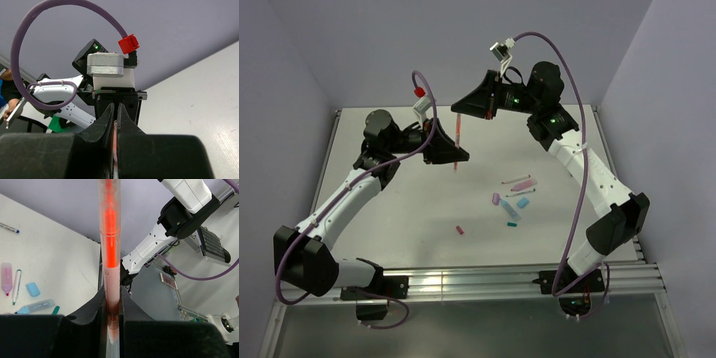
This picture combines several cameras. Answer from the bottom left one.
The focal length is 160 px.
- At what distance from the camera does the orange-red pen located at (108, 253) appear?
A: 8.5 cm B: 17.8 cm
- A
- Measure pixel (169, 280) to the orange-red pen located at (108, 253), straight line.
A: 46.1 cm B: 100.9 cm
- B
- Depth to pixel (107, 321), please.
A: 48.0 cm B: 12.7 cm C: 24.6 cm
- B
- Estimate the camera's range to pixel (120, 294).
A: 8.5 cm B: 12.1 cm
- B
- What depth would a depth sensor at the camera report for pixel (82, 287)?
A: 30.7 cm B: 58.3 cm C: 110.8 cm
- B
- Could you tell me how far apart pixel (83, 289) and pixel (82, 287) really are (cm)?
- 0.9 cm
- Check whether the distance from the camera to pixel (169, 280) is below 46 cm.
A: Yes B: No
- B
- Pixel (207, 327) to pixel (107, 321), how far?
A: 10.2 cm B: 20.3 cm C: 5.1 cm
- A
